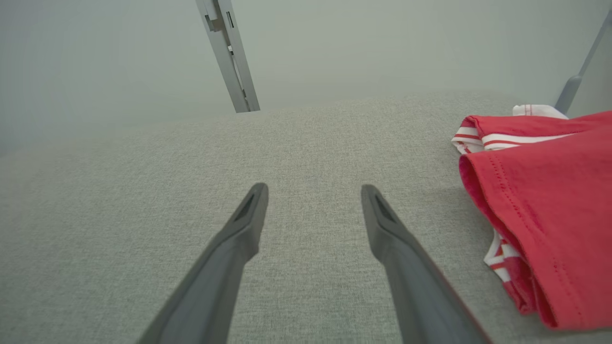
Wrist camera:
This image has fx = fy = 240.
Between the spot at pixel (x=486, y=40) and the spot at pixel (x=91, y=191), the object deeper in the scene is the spot at pixel (x=486, y=40).
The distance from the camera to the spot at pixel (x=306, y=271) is 17cm.
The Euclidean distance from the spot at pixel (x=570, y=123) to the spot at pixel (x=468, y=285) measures 18cm.
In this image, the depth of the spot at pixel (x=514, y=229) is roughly 14cm.
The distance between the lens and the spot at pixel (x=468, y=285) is 15cm.
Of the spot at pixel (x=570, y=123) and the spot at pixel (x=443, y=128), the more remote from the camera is the spot at pixel (x=443, y=128).
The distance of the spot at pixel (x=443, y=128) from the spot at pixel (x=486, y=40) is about 52cm.
